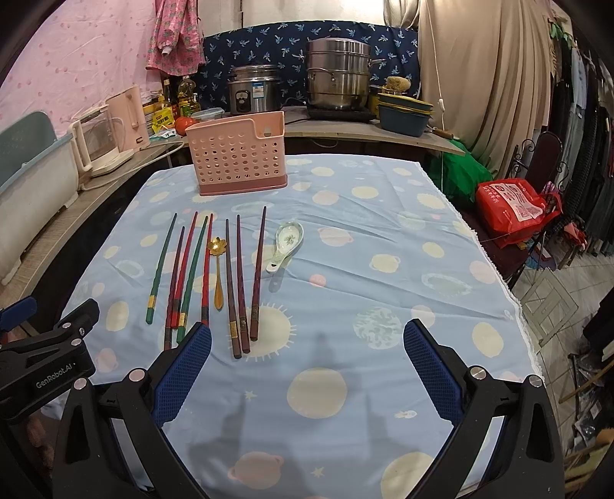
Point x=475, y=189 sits 83.3 centimetres from the camera.
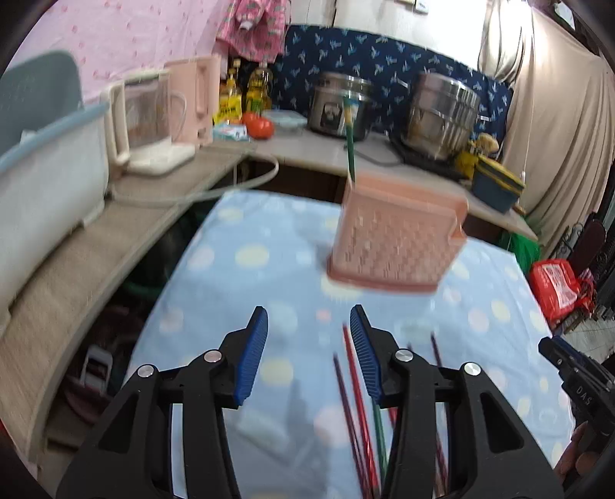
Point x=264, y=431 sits 17.2 centimetres from the camera.
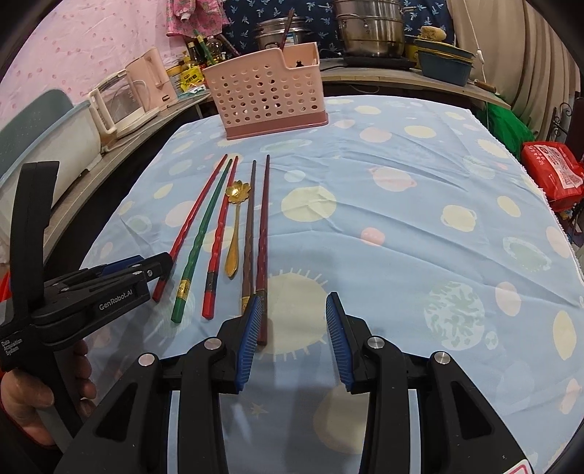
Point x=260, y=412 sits 10.8 centimetres from the camera.
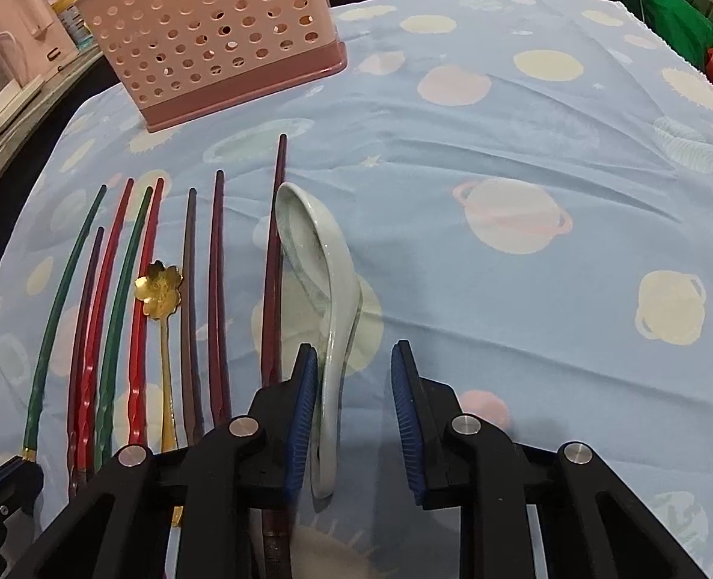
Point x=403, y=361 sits 10.6 centimetres from the camera.
